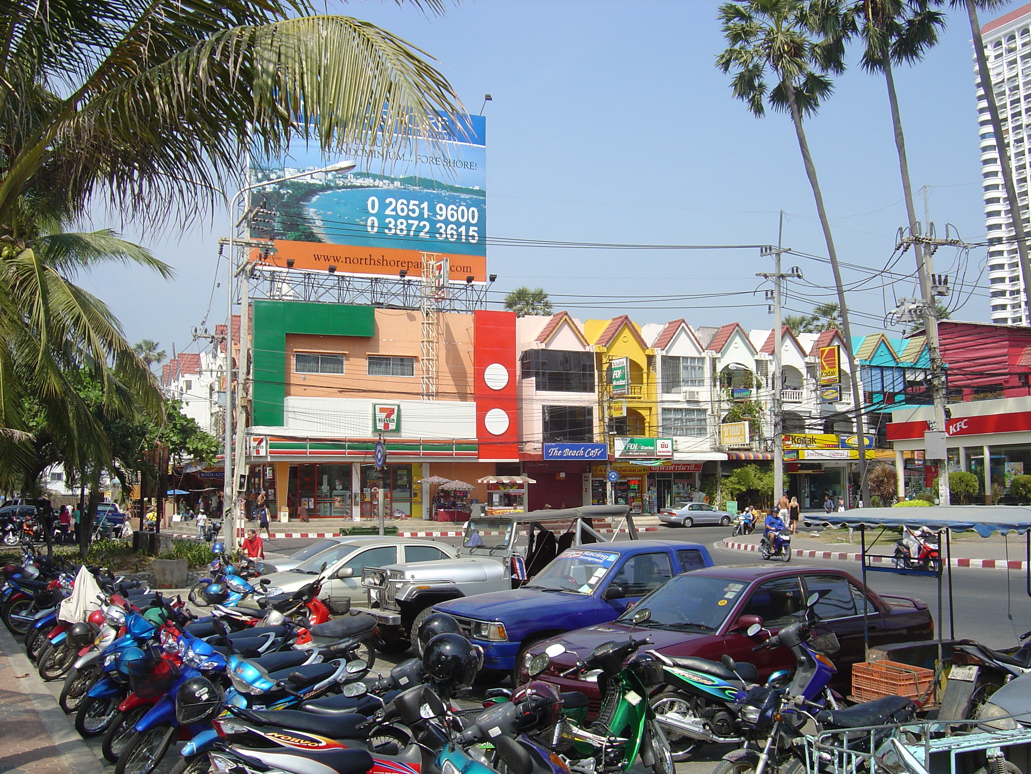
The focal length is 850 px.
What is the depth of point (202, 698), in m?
5.26
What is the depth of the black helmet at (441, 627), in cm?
589.5
